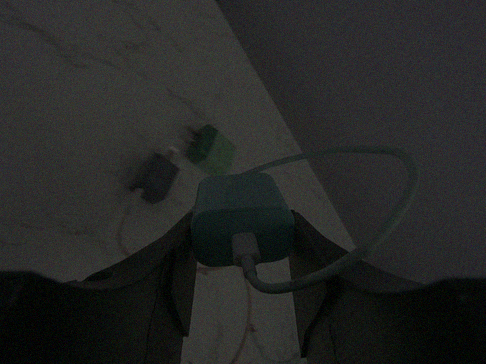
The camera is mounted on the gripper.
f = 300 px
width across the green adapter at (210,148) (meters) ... 0.051
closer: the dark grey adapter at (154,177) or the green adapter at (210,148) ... dark grey adapter
